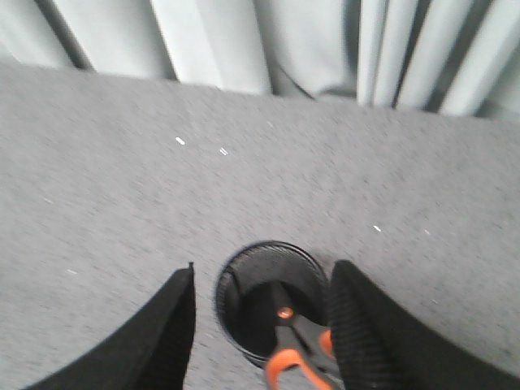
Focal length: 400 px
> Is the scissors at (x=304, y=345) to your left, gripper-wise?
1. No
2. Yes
1. No
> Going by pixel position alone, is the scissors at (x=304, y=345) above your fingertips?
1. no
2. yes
1. no
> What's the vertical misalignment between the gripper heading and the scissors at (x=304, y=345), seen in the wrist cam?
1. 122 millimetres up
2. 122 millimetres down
2. 122 millimetres down
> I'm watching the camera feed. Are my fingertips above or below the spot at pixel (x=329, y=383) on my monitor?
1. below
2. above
2. above
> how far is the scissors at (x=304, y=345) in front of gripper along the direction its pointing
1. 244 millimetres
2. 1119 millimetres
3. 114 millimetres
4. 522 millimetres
3. 114 millimetres
